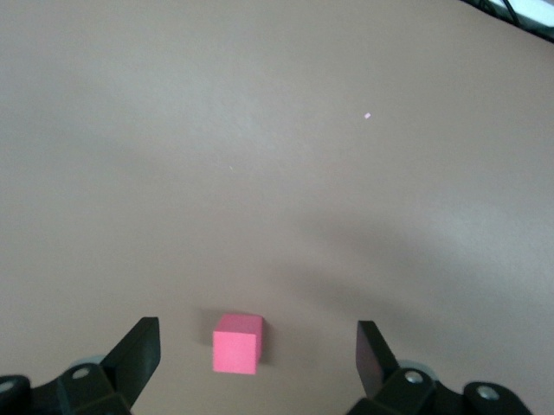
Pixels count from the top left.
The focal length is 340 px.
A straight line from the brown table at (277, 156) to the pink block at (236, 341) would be 0.267 meters long.
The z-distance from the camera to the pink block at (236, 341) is 0.459 meters.
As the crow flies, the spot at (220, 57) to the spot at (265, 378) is 0.490 meters.
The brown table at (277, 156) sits 0.488 meters from the camera.
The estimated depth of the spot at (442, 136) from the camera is 0.463 meters.
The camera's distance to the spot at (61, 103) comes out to 0.510 meters.
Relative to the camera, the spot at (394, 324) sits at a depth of 0.496 meters.
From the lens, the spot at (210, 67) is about 0.484 meters away.
